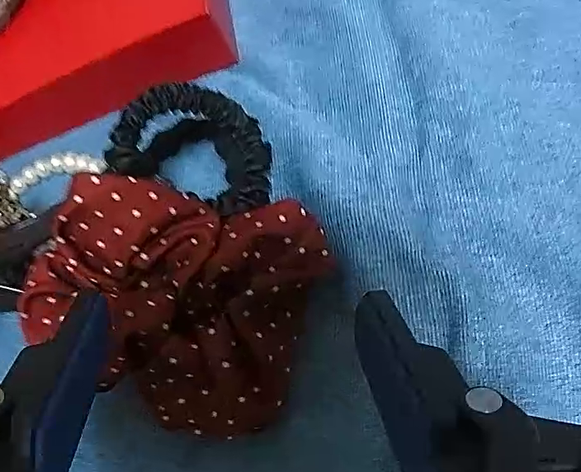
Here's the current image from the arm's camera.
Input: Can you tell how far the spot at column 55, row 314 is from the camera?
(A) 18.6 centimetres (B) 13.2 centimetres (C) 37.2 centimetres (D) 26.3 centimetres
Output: B
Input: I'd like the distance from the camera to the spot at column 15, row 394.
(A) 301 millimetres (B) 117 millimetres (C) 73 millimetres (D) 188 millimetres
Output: C
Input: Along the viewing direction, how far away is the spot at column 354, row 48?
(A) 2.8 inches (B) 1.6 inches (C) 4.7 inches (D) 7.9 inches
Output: D
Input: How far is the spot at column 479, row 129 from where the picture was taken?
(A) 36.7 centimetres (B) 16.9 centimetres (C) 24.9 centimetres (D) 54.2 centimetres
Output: B
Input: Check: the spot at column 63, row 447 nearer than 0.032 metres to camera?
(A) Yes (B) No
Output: B
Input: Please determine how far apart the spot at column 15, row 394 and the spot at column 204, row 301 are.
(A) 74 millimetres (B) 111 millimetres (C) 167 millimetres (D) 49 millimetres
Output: A
